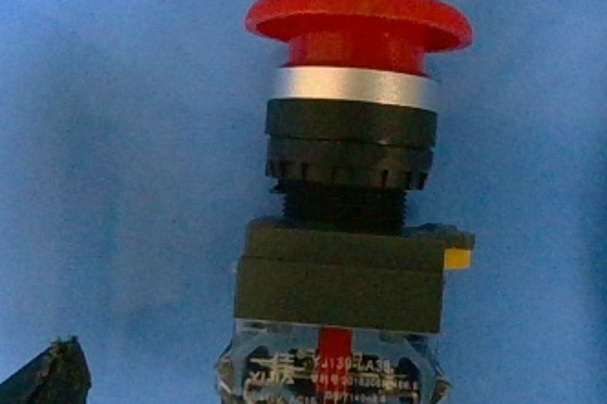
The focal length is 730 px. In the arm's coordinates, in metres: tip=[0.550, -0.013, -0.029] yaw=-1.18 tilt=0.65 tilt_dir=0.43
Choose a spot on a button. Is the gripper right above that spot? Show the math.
Button: pixel (346, 249)
Going straight down, the gripper lands at: (361, 342)
Error right in the picture: about -0.003 m
Error up in the picture: about 0.014 m
Picture right, in the arm's axes = (cos(yaw), sin(yaw)) = (cos(-1.18), sin(-1.18)) = (0.381, -0.925)
Picture up, in the arm's axes = (-sin(yaw), cos(yaw)) = (0.925, 0.381)
Move = error right * picture right + error up * picture up = -0.003 * (0.381, -0.925) + 0.014 * (0.925, 0.381) = (0.012, 0.008) m
New position = tip + move = (0.550, -0.013) + (0.012, 0.008) = (0.562, -0.005) m
Distance to move = sqrt(0.012^2 + 0.008^2) = 0.014 m
Lined up (within 0.02 m)? 0.014 < 0.02, so yes
